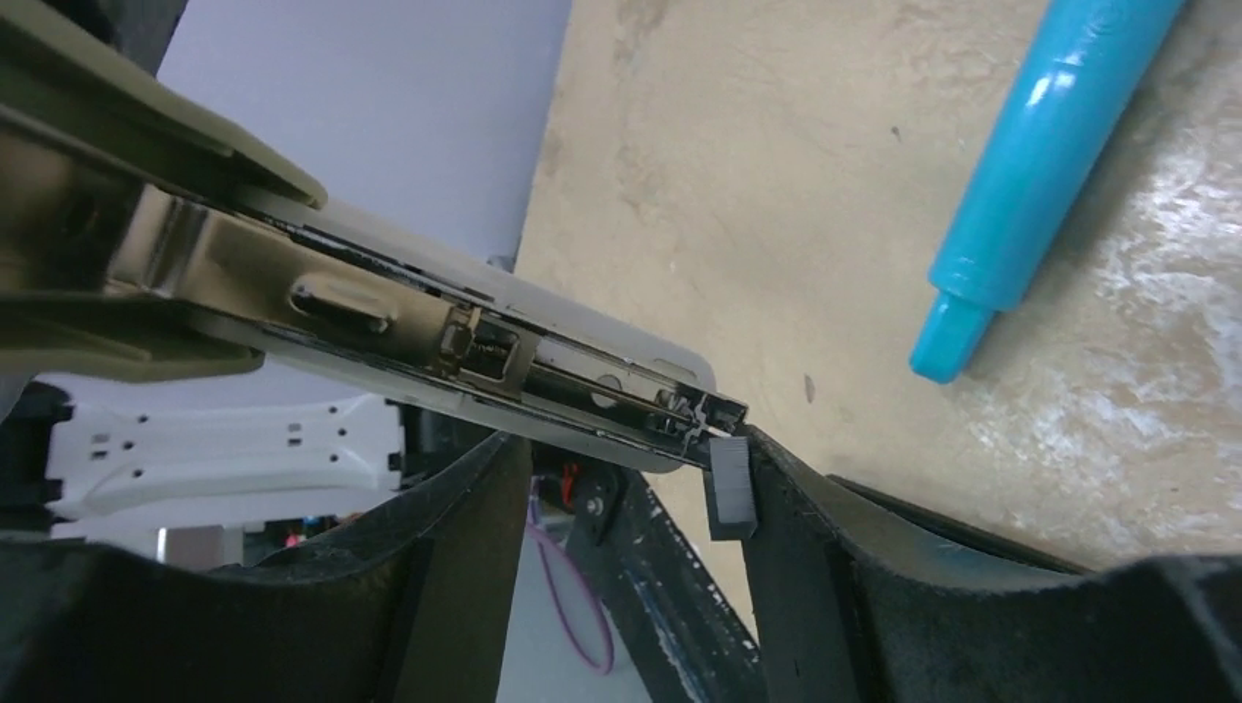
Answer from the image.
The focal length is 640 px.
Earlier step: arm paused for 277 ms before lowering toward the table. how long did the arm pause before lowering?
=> It paused for 277 ms.
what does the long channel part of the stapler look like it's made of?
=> It looks like shiny metal.
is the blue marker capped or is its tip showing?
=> capped
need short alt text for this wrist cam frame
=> Open stapler and blue marker near gripper fingers
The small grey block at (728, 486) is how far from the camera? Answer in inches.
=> ~4.7 in
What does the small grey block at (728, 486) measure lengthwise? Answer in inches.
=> ~0.8 in
